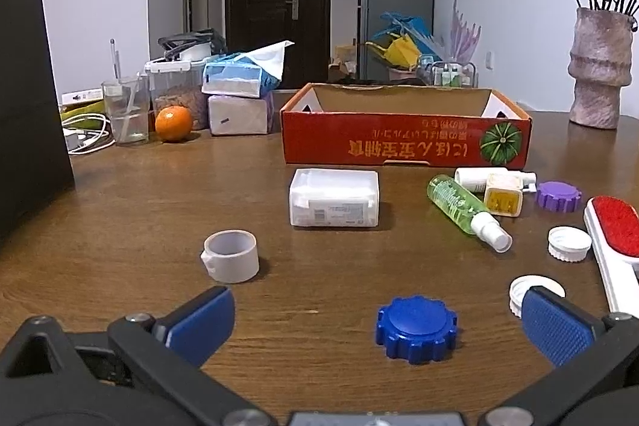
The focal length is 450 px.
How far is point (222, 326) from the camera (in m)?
0.13
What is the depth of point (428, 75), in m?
2.35
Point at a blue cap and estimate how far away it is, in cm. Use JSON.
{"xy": [416, 330], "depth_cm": 26.6}
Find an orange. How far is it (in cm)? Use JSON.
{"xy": [175, 121], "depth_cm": 66.9}
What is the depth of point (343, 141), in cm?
57.9
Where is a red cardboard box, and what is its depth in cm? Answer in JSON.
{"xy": [329, 123], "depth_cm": 56.9}
